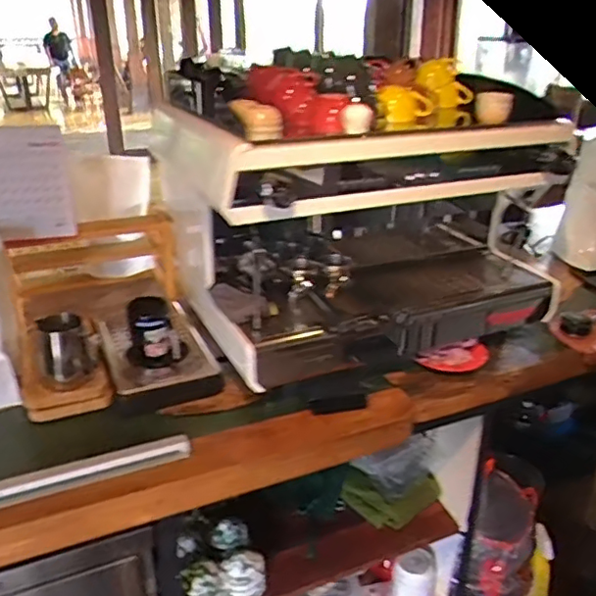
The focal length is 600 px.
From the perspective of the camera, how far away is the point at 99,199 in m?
1.452

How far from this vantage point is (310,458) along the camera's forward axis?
3.376ft

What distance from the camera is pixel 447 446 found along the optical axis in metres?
1.419

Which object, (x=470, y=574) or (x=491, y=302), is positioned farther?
(x=470, y=574)

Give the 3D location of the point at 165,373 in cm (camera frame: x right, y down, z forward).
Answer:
(-23.3, 13.3, 105.3)

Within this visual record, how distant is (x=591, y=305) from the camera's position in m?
1.601

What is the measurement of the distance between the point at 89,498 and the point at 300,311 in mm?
468

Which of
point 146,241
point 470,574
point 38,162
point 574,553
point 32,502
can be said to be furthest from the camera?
point 574,553

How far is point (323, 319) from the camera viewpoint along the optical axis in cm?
105.5

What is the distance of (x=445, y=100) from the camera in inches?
55.19

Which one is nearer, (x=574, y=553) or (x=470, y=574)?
(x=470, y=574)

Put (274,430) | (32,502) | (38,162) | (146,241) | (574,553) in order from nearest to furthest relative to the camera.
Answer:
(32,502) → (274,430) → (38,162) → (146,241) → (574,553)

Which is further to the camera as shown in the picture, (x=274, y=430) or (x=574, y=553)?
(x=574, y=553)

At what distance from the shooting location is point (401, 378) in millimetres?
1161

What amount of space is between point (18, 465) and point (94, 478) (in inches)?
7.67

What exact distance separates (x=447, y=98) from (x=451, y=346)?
0.574 m

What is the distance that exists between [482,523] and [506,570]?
163mm

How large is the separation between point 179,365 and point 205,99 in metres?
0.540

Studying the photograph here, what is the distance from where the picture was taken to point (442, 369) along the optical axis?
3.975ft

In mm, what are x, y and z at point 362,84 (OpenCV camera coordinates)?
(124, -410, 1156)

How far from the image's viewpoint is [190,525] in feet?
4.100

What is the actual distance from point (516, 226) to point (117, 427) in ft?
4.181

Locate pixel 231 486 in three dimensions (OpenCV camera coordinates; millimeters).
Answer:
(-105, 299, 953)
